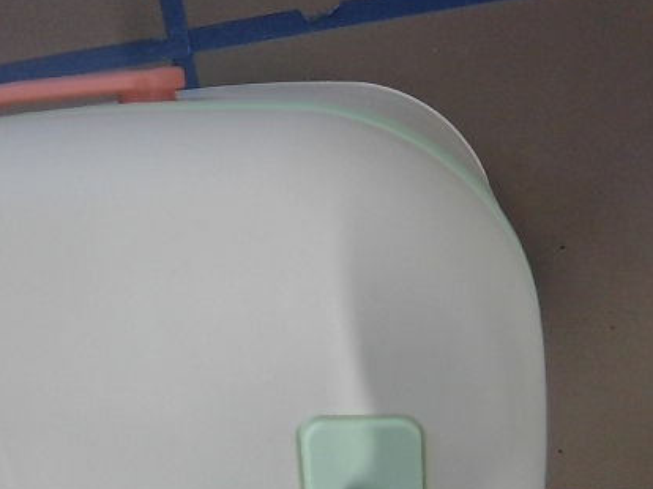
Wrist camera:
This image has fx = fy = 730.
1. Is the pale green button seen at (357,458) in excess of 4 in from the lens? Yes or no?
yes
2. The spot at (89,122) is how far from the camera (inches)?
Close to 6.2 in.
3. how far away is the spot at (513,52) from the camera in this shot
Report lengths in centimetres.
Approximately 29.5 cm.
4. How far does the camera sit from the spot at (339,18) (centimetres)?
That's 30.2 cm.
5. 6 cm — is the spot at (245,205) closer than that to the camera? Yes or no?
no
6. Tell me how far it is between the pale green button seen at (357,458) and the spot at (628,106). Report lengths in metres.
About 0.210 m.
